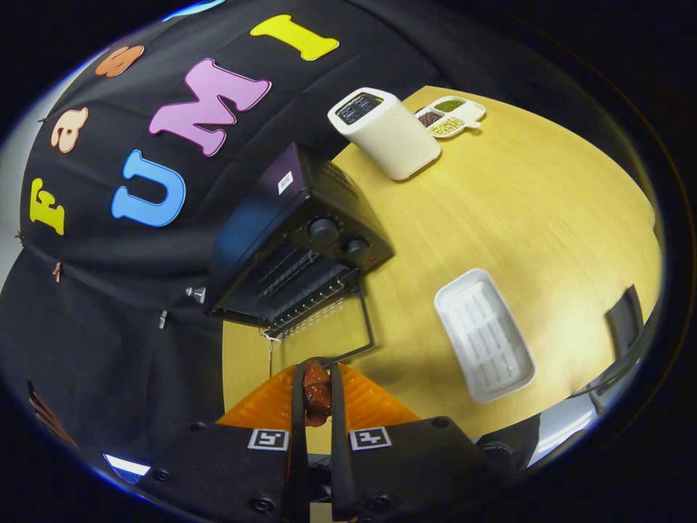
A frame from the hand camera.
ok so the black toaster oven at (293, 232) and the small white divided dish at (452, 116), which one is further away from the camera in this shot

The small white divided dish.

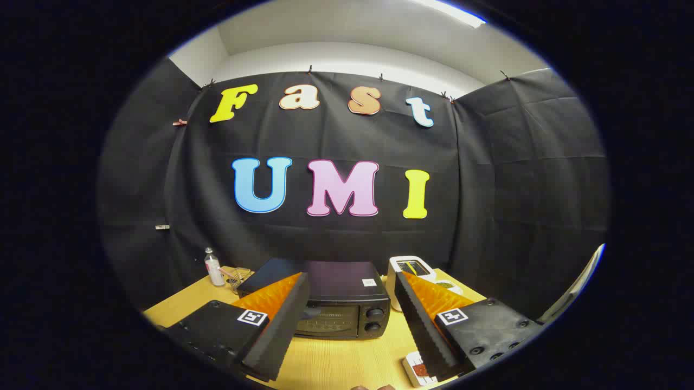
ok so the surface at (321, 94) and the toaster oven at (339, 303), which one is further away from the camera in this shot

The surface at (321, 94).

